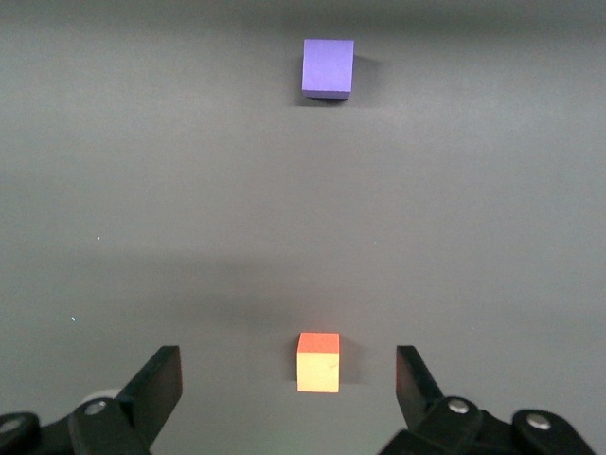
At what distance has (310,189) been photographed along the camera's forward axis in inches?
21.12

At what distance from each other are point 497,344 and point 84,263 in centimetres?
66.4

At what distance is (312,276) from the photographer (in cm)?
56.2

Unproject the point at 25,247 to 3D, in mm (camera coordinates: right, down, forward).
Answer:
(-454, 31, 587)

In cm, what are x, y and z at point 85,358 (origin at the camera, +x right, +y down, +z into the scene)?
(-37.4, 22.1, 61.8)

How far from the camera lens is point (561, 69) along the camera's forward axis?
0.483 meters

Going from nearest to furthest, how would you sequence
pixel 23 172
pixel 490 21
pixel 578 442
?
1. pixel 578 442
2. pixel 490 21
3. pixel 23 172

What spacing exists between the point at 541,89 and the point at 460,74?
110 mm

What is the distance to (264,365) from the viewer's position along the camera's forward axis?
0.597 meters

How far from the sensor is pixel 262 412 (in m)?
0.614

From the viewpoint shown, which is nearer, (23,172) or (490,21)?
(490,21)

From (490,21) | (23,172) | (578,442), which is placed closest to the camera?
(578,442)

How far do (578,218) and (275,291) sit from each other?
0.454 metres

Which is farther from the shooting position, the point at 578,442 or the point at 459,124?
the point at 459,124

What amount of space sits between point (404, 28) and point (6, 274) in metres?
0.723

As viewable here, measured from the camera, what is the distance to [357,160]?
524 millimetres

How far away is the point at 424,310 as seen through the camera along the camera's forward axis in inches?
22.05

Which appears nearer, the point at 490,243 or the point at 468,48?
the point at 468,48

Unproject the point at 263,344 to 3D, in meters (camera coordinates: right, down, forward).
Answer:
(-0.067, 0.186, 0.590)

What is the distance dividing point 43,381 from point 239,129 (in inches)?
21.90

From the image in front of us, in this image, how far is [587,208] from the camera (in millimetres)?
514

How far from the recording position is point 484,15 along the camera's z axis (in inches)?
18.81

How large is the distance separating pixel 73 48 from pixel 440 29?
0.516 m
